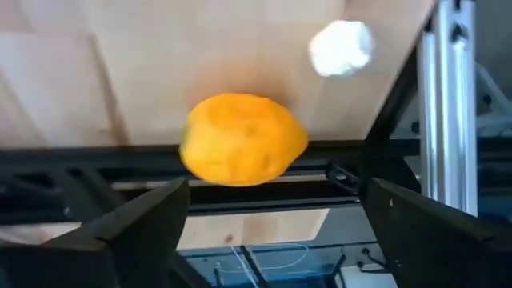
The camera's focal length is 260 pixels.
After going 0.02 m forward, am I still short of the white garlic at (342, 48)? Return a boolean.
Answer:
True
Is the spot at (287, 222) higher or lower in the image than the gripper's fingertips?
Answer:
Lower
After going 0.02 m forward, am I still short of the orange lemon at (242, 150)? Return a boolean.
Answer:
True
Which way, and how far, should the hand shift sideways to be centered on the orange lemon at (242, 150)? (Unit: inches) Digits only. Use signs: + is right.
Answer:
-0.7
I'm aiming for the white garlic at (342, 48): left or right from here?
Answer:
right
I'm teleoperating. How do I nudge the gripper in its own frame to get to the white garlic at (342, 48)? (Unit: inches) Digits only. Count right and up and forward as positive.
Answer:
1.3, 2.3, 1.9
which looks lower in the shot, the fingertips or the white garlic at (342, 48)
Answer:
The fingertips
